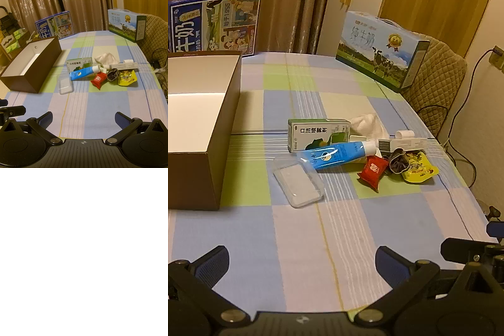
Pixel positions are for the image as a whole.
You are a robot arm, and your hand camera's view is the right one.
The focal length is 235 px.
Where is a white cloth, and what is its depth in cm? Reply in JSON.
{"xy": [367, 124], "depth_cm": 45.6}
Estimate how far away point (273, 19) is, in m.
1.248
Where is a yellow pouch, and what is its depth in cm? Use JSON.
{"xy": [417, 169], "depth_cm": 43.7}
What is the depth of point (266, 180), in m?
0.376
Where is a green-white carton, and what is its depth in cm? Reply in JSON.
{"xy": [317, 133], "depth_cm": 41.0}
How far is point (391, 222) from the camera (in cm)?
36.3
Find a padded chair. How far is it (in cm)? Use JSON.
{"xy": [437, 83], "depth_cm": 85.7}
